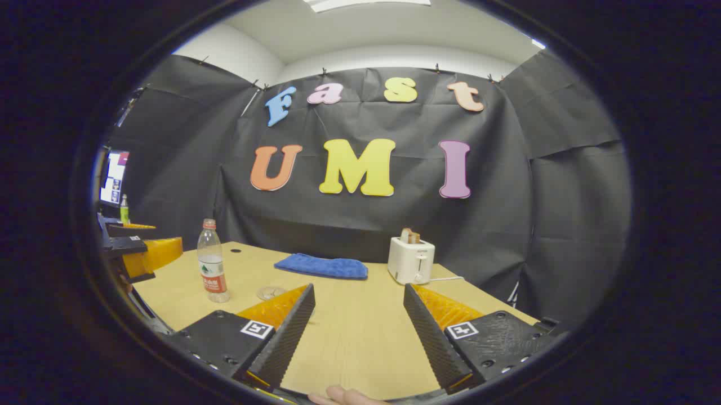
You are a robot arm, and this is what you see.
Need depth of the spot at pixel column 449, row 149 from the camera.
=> Somewhere near 73.9 centimetres.
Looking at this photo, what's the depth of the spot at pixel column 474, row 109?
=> It's 74.8 centimetres away.
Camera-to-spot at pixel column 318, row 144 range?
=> The camera is 90.0 centimetres from the spot at pixel column 318, row 144.
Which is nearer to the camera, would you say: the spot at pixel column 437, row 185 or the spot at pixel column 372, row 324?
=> The spot at pixel column 372, row 324, by the look of it.
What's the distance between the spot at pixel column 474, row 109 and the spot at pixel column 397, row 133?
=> Close to 51.4 centimetres.
